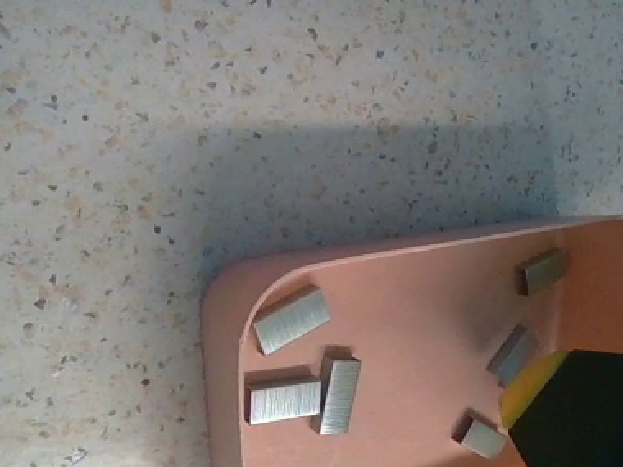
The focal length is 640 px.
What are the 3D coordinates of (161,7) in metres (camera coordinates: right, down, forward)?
(-0.040, -0.060, 0.177)

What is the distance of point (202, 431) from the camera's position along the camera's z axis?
199mm

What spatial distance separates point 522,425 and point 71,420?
139 mm

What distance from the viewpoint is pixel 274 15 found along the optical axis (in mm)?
193

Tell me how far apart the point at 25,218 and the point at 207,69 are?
6.4cm

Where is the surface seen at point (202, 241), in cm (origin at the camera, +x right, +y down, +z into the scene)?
(-3.2, 0.3, 19.1)

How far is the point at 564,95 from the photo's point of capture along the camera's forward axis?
262 millimetres

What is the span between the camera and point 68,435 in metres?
0.179

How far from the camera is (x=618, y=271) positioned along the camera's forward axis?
25.0 cm

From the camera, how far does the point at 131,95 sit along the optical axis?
176 mm

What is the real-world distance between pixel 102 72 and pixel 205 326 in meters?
0.074

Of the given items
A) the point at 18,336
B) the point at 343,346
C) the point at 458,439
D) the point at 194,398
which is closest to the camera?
the point at 18,336

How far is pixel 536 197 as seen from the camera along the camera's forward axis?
263 mm

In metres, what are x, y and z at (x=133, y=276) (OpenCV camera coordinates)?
(-0.050, 0.012, 0.182)

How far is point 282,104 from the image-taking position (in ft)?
0.652

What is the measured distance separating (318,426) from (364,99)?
0.112 m

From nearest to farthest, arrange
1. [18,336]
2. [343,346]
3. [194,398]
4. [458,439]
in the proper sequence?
[18,336]
[194,398]
[343,346]
[458,439]

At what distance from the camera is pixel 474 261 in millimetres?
246

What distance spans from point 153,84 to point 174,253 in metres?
0.047

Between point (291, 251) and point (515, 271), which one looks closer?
point (291, 251)

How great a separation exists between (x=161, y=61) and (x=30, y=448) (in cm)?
11.2

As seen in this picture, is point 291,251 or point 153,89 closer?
point 153,89

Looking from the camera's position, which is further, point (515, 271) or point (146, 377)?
point (515, 271)
